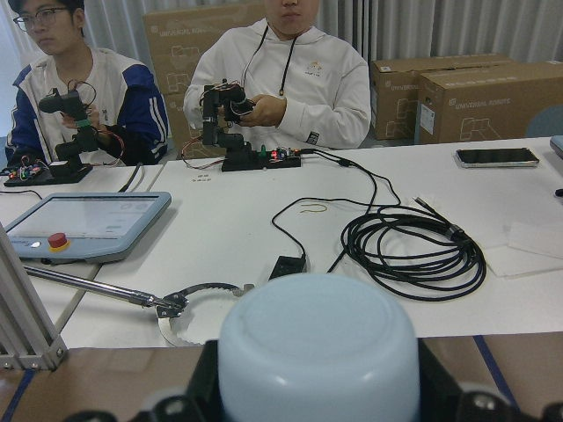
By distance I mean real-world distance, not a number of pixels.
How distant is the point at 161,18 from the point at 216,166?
1.87 m

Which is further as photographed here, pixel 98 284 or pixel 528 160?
pixel 528 160

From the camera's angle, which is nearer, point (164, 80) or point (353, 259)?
point (353, 259)

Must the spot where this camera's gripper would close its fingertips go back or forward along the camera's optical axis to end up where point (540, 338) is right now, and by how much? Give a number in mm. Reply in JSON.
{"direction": "forward", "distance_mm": 264}

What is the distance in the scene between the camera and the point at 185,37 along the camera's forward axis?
2.52 meters

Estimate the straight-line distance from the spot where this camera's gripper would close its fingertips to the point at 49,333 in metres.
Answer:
0.38

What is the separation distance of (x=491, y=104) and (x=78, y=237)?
7.678ft

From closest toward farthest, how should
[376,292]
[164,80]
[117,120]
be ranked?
1. [376,292]
2. [117,120]
3. [164,80]

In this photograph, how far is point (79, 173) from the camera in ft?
3.39

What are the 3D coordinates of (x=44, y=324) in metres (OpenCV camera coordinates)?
(-0.253, 0.121, 0.423)

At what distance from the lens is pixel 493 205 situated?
2.565 ft

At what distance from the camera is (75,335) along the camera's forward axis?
1.894 feet

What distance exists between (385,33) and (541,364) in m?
2.92

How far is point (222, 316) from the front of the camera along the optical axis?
0.59 meters

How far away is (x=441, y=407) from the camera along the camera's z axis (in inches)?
4.62

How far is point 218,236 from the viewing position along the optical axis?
76.1 centimetres

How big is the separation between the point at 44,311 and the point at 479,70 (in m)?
2.76

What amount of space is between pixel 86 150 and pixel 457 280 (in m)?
0.92

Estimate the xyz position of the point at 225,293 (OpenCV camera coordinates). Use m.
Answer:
(-0.093, 0.130, 0.628)

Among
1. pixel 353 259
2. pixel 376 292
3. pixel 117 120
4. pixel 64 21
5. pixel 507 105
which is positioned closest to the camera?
pixel 376 292

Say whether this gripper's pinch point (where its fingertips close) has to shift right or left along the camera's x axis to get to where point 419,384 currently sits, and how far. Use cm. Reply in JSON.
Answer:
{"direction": "right", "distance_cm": 3.2}

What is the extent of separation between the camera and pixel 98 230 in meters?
0.75

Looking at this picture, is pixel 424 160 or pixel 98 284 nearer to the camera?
pixel 98 284

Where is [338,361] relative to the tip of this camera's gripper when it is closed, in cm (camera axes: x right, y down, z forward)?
(0.2, -2.1, -5.7)

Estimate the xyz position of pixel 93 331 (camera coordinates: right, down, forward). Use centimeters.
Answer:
(-27.5, 17.6, 58.1)

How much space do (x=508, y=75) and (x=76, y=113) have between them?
2.39 meters

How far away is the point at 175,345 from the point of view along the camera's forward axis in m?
0.54
